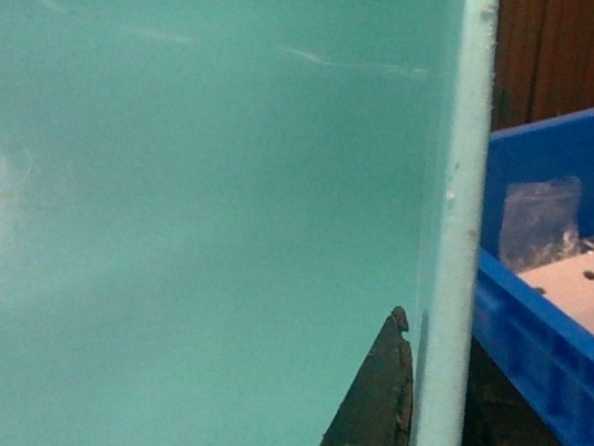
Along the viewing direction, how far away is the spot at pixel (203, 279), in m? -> 0.170
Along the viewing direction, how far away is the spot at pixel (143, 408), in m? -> 0.164
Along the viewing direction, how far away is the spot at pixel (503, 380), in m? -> 0.078
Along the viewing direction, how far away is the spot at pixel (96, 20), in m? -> 0.188
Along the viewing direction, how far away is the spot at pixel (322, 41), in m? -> 0.172
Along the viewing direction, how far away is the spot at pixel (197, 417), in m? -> 0.161
